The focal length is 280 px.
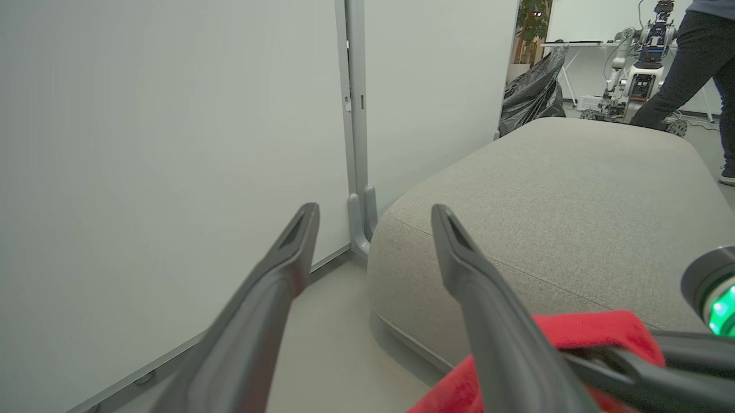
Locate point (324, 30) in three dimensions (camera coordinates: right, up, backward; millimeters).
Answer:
(-92, 350, -585)

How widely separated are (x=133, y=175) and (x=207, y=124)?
13.6cm

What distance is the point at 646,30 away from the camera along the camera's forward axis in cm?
167.3

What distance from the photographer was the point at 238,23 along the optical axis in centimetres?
45.9

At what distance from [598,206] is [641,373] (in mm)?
461

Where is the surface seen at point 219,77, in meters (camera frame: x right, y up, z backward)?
(-0.250, 0.200, -0.463)

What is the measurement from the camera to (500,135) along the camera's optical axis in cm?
143.7

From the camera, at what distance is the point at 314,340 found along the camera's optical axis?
63.3cm

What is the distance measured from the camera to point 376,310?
563mm

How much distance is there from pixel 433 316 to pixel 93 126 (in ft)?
1.853

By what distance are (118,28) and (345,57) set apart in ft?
1.380

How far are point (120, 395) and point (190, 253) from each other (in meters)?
0.332

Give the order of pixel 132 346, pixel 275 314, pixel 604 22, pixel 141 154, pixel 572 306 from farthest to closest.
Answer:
pixel 604 22
pixel 132 346
pixel 141 154
pixel 572 306
pixel 275 314

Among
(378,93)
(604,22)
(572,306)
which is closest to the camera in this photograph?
(572,306)

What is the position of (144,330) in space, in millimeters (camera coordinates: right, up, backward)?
(-402, -240, -486)

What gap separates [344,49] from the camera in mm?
636

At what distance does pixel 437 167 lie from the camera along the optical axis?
1.103m

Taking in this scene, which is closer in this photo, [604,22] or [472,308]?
[472,308]

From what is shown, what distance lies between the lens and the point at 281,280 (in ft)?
0.246

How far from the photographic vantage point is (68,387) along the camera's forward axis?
41.7cm

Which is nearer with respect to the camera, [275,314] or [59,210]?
[275,314]

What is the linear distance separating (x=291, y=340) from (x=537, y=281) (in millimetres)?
527

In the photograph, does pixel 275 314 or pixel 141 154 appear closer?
pixel 275 314
